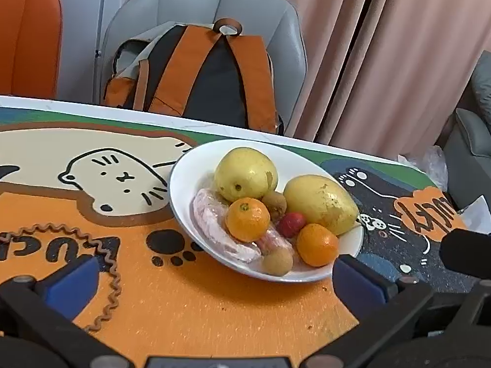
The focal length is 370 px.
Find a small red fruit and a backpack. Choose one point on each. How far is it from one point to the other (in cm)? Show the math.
Small red fruit: at (293, 221), depth ≈ 35.0 cm
Backpack: at (197, 72), depth ≈ 74.2 cm
Difference in the image plane ≈ 27.7 cm
Depth difference = 74.2 - 35.0 = 39.2 cm
Straight-line distance = √(difference in the image plane² + depth difference²) = √(27.7² + 39.2²) = 48.0 cm
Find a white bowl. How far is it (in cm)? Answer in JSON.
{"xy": [192, 172], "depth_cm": 38.8}
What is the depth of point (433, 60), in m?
1.613
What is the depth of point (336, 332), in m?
0.302
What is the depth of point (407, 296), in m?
0.082
